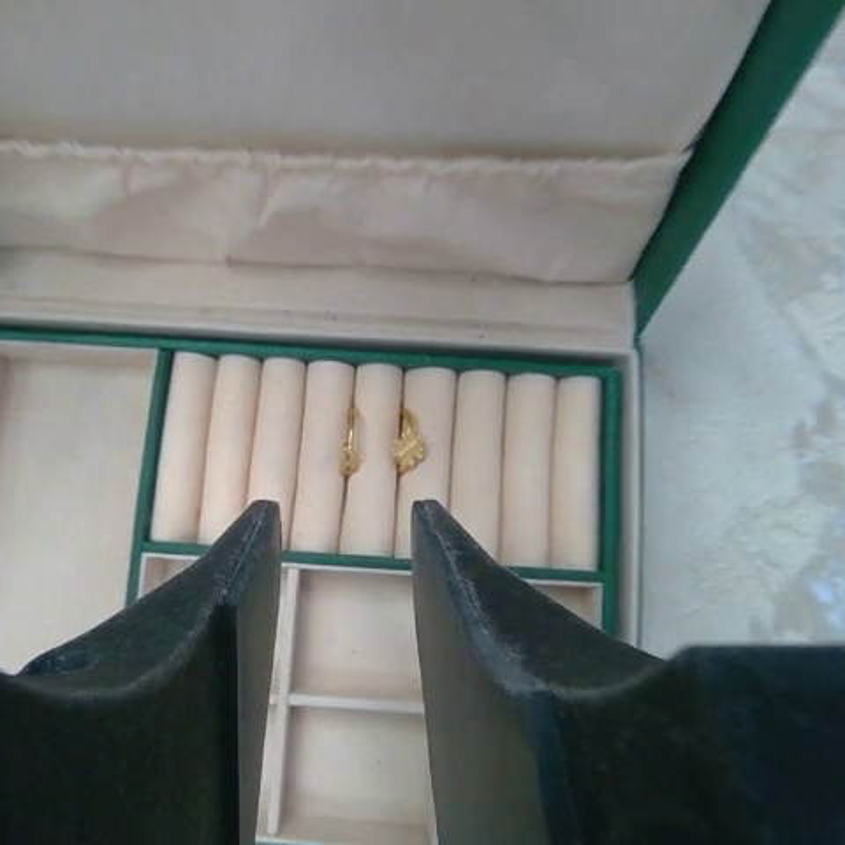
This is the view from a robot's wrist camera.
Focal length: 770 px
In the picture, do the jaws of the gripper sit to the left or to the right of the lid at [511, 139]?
Left.

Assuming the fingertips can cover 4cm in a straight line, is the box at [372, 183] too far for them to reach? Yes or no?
Yes.

